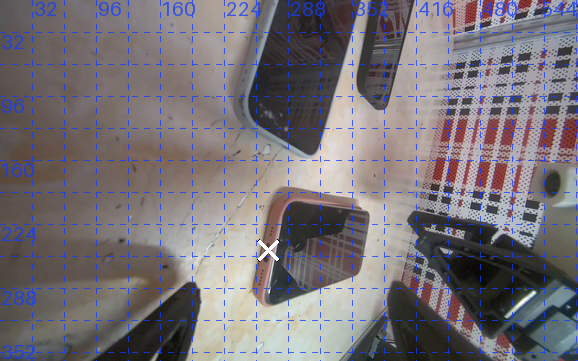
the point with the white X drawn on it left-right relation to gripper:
left
